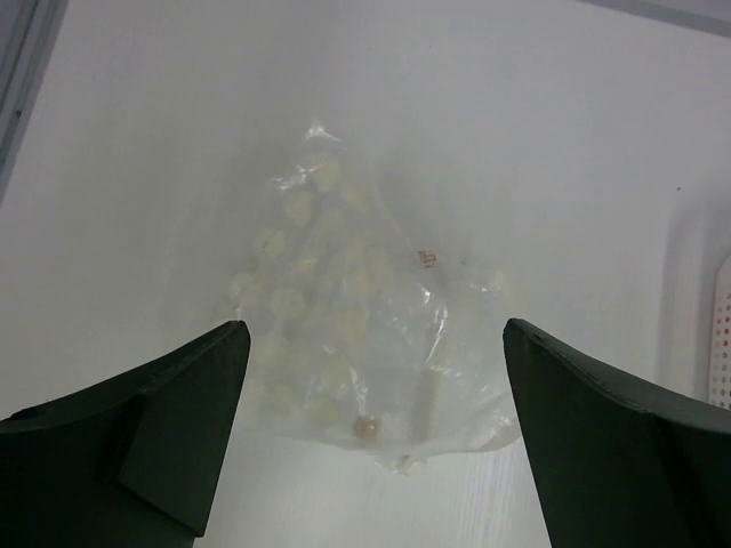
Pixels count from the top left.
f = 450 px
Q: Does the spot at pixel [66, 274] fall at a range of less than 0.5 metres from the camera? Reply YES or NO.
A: YES
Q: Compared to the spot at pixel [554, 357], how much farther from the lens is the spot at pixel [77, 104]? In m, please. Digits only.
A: 0.317
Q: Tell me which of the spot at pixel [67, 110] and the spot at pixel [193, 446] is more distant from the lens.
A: spot at pixel [67, 110]
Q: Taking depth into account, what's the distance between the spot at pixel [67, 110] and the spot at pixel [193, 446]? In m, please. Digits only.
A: 0.455
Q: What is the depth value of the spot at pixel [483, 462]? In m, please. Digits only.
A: 0.406
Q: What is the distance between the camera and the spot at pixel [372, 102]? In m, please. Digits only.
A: 0.447
